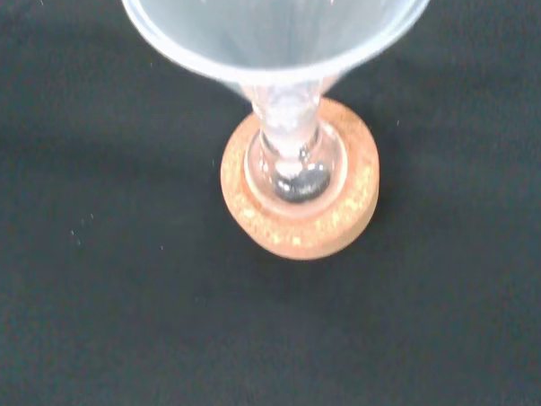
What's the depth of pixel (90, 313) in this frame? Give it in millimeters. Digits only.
294

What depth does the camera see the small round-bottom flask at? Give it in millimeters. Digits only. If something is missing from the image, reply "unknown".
250

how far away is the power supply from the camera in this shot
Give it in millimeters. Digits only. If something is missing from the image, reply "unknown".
unknown

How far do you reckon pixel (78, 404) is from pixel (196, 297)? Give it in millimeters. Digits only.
80

